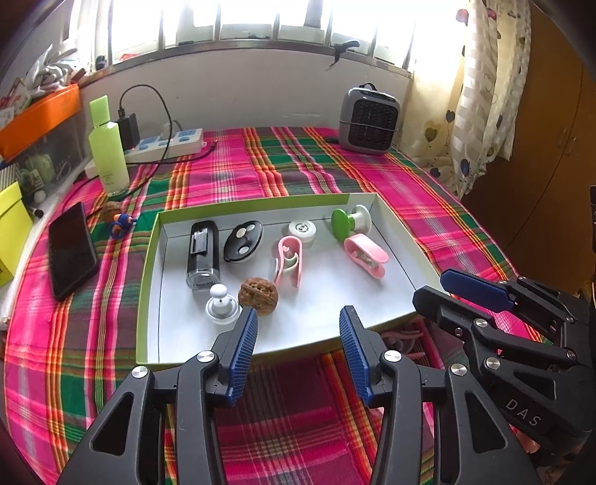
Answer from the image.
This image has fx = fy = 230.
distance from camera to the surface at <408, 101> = 55.4 centimetres
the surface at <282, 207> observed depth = 23.0 centimetres
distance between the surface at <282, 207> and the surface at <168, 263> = 12.7 centimetres
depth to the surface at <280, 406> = 13.1 centimetres
